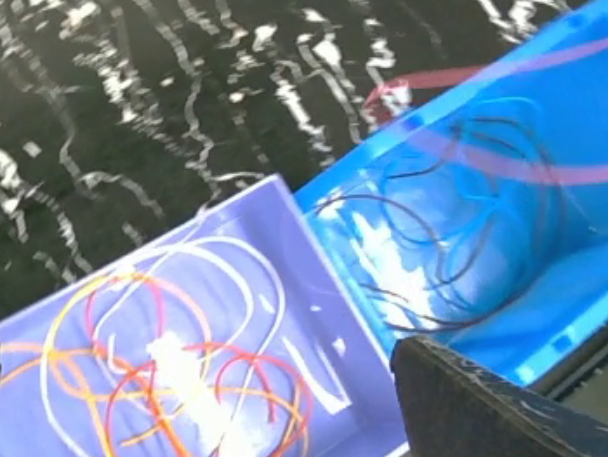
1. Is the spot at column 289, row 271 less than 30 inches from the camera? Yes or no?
Yes
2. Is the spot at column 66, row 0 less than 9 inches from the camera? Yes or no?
No
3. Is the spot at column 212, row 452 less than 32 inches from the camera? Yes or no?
Yes
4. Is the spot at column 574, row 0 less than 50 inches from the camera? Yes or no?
Yes
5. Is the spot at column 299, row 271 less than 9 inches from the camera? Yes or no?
No
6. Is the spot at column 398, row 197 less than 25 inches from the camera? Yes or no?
Yes
